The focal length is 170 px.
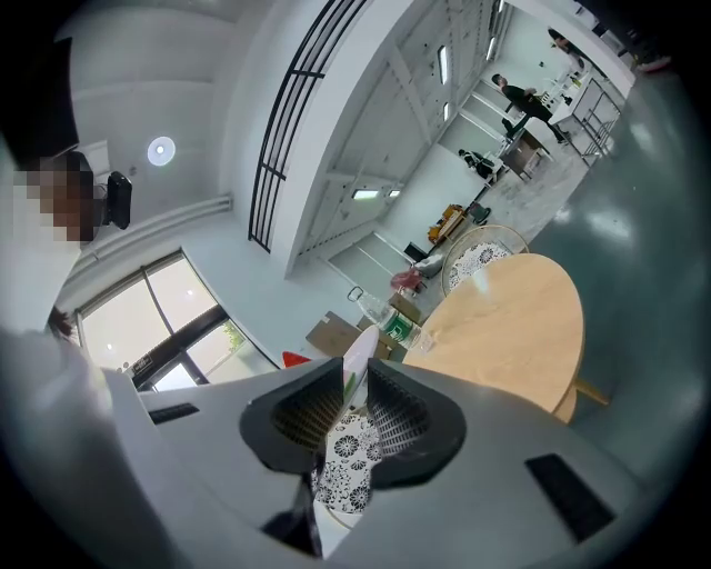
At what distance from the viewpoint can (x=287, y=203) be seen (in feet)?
6.98

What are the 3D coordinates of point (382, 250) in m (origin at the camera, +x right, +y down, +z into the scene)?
(0.970, -1.030, 5.961)

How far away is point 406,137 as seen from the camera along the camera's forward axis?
3.15 meters

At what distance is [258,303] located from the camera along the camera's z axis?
2.44 m

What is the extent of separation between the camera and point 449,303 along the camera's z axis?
0.57 metres

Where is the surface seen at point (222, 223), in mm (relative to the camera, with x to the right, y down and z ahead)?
(-2931, -1215, 3032)

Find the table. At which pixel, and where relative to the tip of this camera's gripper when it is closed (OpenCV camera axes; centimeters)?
(501, 328), offset (30.8, 4.9, 16.9)

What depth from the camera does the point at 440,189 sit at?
5190 mm

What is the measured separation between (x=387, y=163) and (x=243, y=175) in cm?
318.4

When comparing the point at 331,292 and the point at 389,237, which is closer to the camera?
the point at 331,292

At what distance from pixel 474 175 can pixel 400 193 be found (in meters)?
2.75

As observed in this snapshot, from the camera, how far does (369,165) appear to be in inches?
119.65

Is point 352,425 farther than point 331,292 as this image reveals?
No

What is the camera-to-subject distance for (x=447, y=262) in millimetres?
1017

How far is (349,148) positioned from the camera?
2.21m

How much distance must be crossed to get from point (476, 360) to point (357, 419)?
21.20 inches

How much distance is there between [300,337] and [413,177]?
6222mm

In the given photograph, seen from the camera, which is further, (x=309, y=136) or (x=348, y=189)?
(x=348, y=189)
